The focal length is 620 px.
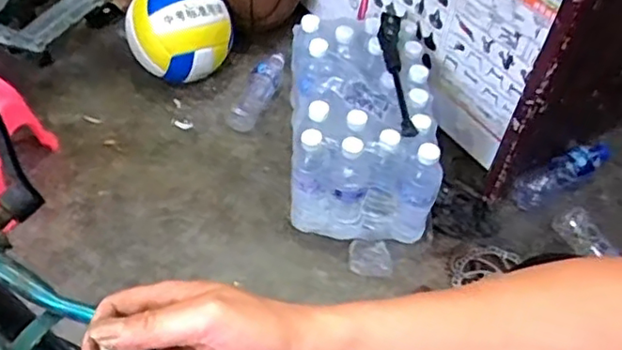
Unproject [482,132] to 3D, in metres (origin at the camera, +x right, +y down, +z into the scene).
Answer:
(0.319, -0.079, 1.147)

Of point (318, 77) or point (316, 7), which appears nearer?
point (318, 77)

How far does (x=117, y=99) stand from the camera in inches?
50.63

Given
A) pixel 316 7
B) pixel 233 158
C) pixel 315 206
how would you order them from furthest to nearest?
pixel 316 7 > pixel 233 158 > pixel 315 206

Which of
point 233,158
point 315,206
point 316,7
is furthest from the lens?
point 316,7

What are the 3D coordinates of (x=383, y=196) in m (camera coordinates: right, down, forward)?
(0.119, 0.035, 1.010)

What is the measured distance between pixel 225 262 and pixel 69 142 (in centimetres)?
38.9

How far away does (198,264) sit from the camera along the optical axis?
106.7 cm

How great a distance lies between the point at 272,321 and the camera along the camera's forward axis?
0.353m

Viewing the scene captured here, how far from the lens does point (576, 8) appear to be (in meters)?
0.774

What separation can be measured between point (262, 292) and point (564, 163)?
2.006ft

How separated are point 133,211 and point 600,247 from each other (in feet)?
2.725

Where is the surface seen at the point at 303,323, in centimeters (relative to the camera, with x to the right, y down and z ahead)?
(-0.5, 8.7, 36.3)

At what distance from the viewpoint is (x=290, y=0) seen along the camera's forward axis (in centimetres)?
134.5

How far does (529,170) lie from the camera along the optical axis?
1142 mm

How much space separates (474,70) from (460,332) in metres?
0.796

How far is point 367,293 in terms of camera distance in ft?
3.408

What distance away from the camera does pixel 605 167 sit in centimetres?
121.7

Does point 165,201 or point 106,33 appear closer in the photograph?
point 165,201

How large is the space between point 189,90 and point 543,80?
72.2 centimetres

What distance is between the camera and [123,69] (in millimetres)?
1347

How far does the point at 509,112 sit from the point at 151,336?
86.8cm
